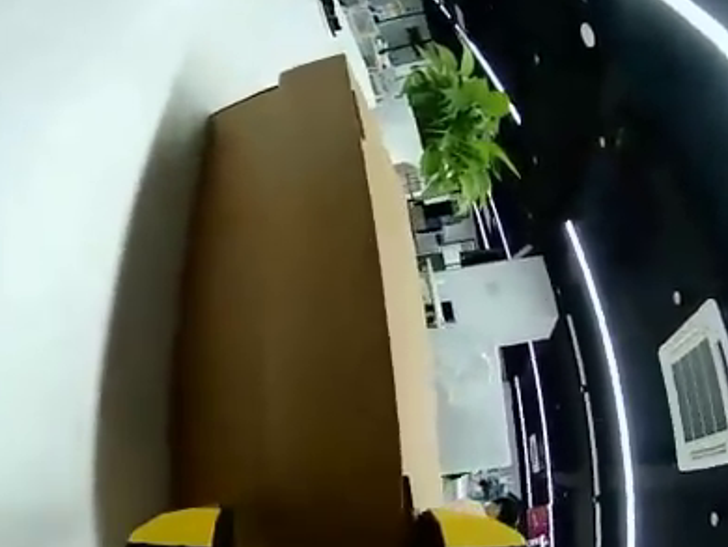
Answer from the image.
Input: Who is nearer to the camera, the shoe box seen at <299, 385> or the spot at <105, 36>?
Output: shoe box seen at <299, 385>
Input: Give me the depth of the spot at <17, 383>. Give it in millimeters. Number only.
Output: 79
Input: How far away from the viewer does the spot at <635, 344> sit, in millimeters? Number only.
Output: 3028
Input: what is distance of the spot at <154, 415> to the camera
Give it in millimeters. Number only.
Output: 133
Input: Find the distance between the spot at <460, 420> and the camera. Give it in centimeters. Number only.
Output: 109.4
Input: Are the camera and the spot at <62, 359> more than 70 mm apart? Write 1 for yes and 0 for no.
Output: 1
